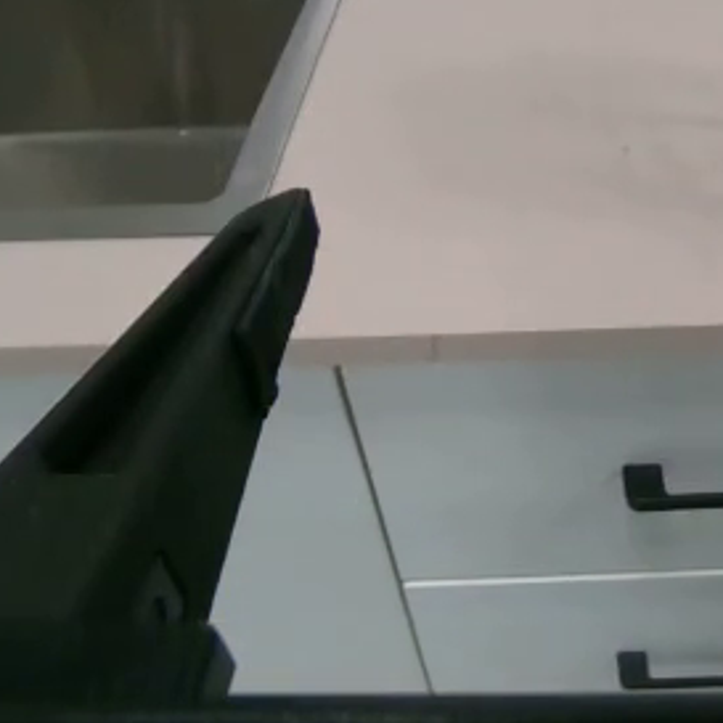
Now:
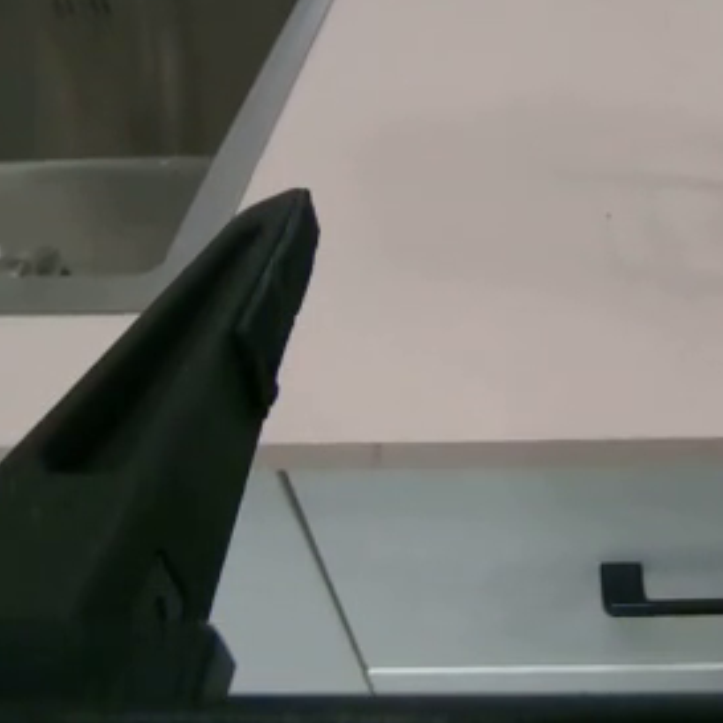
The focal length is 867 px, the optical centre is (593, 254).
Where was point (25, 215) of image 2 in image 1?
[51, 182]
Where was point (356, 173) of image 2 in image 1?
[385, 118]
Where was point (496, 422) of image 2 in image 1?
[532, 320]
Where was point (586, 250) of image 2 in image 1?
[603, 179]
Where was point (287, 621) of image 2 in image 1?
[333, 524]
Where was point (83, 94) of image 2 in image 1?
[106, 65]
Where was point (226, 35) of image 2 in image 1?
[245, 7]
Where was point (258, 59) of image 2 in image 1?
[275, 30]
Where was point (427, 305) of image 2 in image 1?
[461, 227]
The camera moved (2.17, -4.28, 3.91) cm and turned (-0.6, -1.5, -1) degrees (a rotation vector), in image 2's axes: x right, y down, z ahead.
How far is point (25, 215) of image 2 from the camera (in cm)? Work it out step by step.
Same point in image 1: (51, 182)
Lens distortion: too large to triangulate
Depth by eye ≈ 65.6 cm
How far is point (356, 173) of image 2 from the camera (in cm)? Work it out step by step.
Same point in image 1: (385, 118)
Lens distortion: small
Corrected for the turn = (385, 118) rotated by (0.6, 1.5, 1) degrees = (411, 106)
Disparity in y = 106 − 173 = -67 px
Pixels from centre = 106 − 254 = -148 px
Depth = (focal length × move down − pixels from centre × move ahead) / disparity = (867 × (-4.28) − (-148) × 3.91) / (-67) = (-3710.76 − (-578.68)) / (-67) = -3132.08 / (-67) = 46.7 cm
